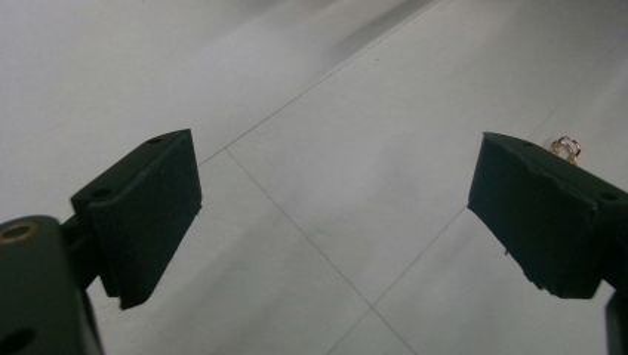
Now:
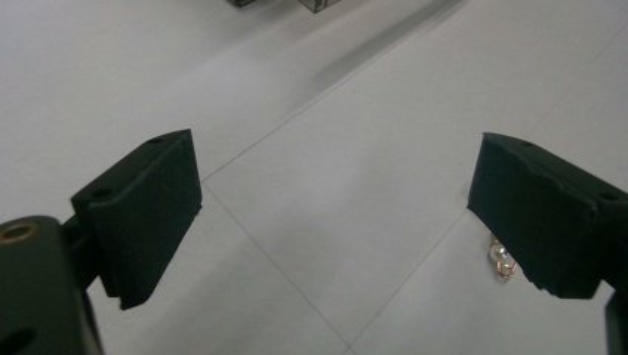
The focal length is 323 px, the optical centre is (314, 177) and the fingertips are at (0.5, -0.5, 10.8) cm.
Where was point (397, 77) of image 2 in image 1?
[421, 47]
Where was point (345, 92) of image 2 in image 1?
[368, 61]
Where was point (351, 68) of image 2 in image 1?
[374, 37]
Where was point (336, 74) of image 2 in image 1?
[359, 43]
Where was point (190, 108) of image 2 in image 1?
[211, 77]
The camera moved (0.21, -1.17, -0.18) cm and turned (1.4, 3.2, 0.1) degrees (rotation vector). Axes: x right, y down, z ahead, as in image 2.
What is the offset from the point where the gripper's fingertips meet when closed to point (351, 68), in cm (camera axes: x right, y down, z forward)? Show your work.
Same point in image 1: (374, 37)
Lens distortion: small
With the camera's turn undone = (374, 37) rotated by (-1.4, -3.2, -0.1) degrees = (355, 47)
Disparity in y = 47 - 68 = -21 px
Pixels from centre = 47 - 177 = -130 px
Depth = (focal length * move down - pixels from centre * move ahead) / disparity = (323 * (-1.17) - (-130) * (-0.18)) / (-21) = (-377.91 - 23.4) / (-21) = -401.31 / (-21) = 19.1 cm
Right of the camera = (x - centre x) * depth / focal length = (351 - 314) * 19.1 / 323 = 2.2 cm
Down from the camera = (y - centre y) * depth / focal length = (68 - 177) * 19.1 / 323 = -6.4 cm
Offset = (right, down, depth) - fingertips = (2.2, -6.4, 19.1) - (0.5, -0.5, 10.8) = (1.7, -5.9, 8.3) cm
Between the fingers? no
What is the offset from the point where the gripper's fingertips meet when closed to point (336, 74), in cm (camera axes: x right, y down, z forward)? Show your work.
Same point in image 1: (359, 43)
Lens distortion: small
With the camera's turn undone = (359, 43) rotated by (-1.4, -3.2, -0.1) degrees = (340, 53)
Disparity in y = 53 - 74 = -21 px
Pixels from centre = 53 - 177 = -124 px
Depth = (focal length * move down - pixels from centre * move ahead) / disparity = (323 * (-1.17) - (-124) * (-0.18)) / (-21) = (-377.91 - 22.32) / (-21) = -400.23 / (-21) = 19.1 cm
Right of the camera = (x - centre x) * depth / focal length = (336 - 314) * 19.1 / 323 = 1.3 cm
Down from the camera = (y - centre y) * depth / focal length = (74 - 177) * 19.1 / 323 = -6.1 cm
Offset = (right, down, depth) - fingertips = (1.3, -6.1, 19.1) - (0.5, -0.5, 10.8) = (0.8, -5.6, 8.3) cm
Between the fingers? no
